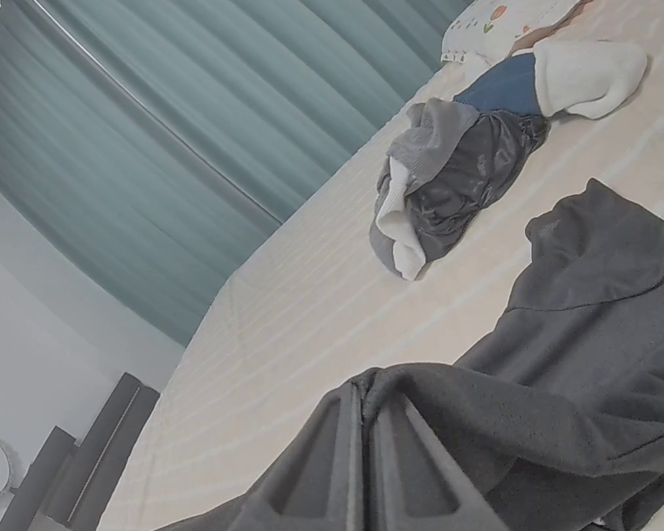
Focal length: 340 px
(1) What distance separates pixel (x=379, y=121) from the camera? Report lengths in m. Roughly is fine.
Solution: About 1.60 m
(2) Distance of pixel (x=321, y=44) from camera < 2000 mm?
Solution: Yes
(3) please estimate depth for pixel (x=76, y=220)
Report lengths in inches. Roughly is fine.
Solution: About 85 in
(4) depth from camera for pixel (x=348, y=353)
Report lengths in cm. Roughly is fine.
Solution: About 47 cm
